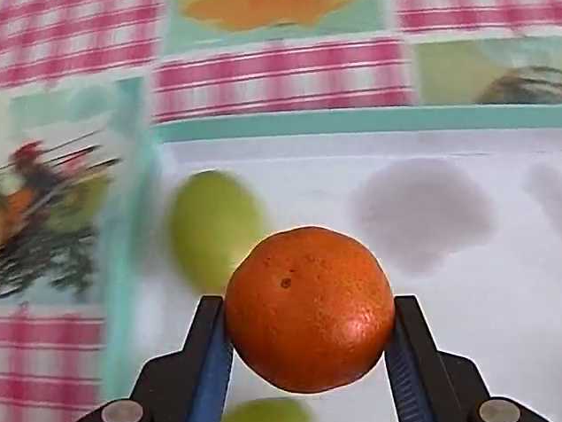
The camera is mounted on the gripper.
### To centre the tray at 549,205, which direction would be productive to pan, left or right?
right

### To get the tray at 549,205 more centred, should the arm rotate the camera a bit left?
no

